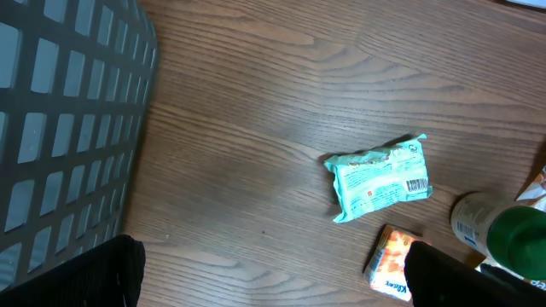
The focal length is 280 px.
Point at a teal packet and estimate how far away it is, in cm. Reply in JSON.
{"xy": [381, 177], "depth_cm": 31.1}
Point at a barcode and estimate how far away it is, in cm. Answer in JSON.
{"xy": [415, 184], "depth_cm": 31.7}
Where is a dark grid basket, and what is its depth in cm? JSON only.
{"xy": [78, 45], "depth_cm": 15.7}
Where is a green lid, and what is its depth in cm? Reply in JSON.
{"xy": [516, 234], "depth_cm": 25.9}
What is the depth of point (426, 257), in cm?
8.4
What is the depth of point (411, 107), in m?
0.330
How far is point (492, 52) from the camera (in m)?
0.325
